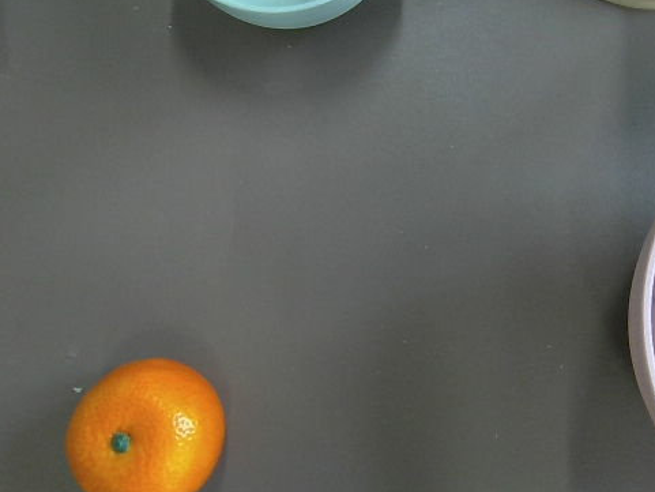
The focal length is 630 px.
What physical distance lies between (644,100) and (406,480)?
0.794ft

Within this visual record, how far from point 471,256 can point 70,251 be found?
0.227m

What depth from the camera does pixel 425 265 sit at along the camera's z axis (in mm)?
340

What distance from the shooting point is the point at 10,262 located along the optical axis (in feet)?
1.223

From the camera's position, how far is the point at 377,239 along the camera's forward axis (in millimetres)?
346

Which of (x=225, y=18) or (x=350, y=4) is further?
(x=225, y=18)

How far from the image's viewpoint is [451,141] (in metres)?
0.349

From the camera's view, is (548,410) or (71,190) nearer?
(548,410)

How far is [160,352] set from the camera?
13.87 inches

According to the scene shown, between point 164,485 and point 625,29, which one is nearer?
point 164,485

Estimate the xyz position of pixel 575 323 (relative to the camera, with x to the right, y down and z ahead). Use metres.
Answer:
(0.130, 0.041, 0.324)

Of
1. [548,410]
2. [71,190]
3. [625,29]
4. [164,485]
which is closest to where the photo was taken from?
[164,485]

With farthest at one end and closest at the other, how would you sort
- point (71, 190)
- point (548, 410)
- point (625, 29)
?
point (71, 190), point (625, 29), point (548, 410)

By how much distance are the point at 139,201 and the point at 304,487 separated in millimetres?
184

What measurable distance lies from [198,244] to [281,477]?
135mm

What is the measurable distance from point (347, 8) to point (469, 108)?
8.5cm

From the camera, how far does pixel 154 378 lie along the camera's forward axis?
303 millimetres

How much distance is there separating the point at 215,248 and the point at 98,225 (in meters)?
0.071

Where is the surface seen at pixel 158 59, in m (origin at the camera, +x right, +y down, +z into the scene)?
(-0.100, -0.111, 0.380)

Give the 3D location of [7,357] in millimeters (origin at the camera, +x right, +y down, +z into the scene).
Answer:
(-180, 63, 364)

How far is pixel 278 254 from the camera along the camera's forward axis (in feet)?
1.155

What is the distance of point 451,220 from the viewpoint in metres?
0.342

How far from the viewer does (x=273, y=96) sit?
14.46 inches
